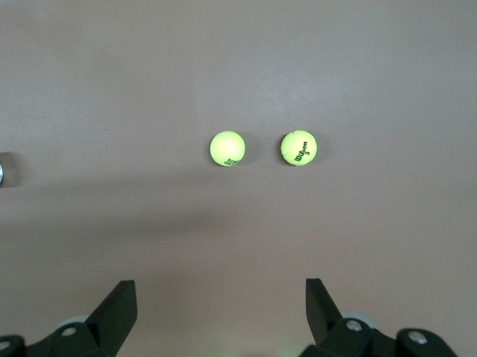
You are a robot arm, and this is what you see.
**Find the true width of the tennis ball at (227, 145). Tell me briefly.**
Best guess: 65 millimetres.

